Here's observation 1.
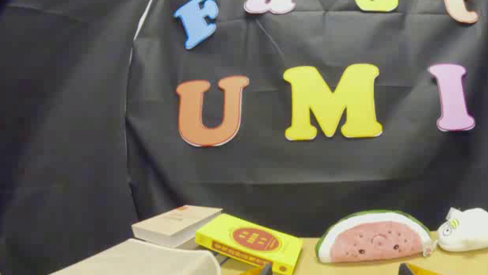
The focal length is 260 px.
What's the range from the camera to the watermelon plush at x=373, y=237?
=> ~0.503 m
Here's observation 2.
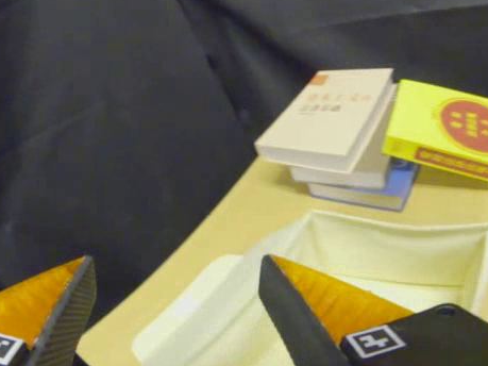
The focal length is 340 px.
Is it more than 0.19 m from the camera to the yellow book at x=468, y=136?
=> yes
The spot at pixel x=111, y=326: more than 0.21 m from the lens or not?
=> yes
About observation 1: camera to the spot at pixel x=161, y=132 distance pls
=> ~1.156 m
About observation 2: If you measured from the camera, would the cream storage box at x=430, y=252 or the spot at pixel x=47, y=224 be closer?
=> the cream storage box at x=430, y=252
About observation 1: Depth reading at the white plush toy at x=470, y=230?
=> ~0.384 m
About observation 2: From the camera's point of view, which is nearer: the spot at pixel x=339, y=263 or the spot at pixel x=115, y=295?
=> the spot at pixel x=339, y=263
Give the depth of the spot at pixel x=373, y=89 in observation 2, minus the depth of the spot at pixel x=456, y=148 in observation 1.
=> -0.109 m
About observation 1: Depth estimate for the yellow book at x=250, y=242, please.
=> ~0.614 m
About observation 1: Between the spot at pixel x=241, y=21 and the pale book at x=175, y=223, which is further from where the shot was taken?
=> the spot at pixel x=241, y=21
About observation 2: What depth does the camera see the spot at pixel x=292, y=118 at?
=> ~0.611 m
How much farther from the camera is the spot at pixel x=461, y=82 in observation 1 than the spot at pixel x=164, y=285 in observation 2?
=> 0.185 m
